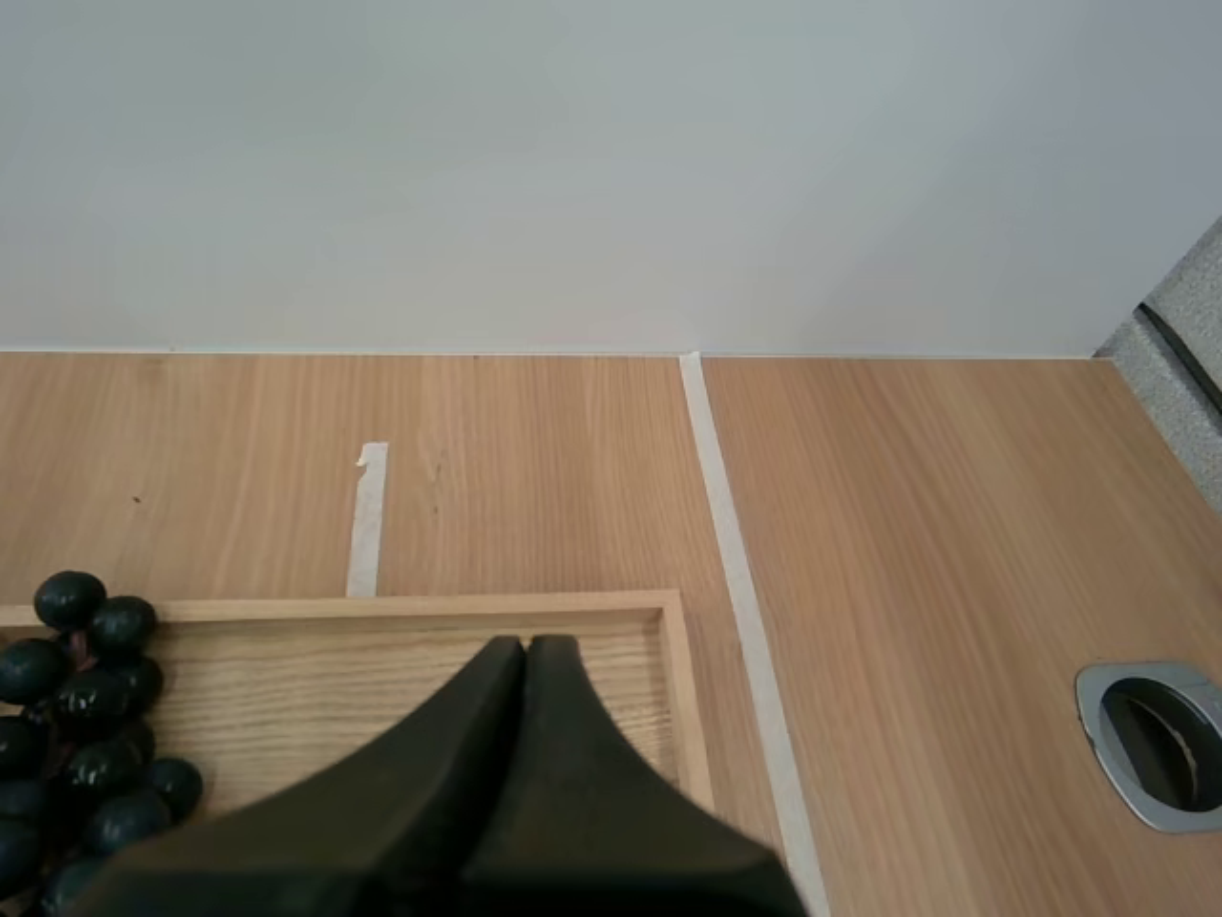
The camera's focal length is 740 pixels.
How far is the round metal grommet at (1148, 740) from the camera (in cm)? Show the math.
Real span ≈ 7.2 cm
Edge pixels: (1148, 663), (1148, 826)
Span in the image = 826 − 663 = 163 px
Depth = focal length × real span / span in the image = 740 × 7.2 / 163 = 32.7 cm
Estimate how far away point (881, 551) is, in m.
0.352
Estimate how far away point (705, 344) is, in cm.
40.9
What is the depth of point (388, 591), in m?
0.312
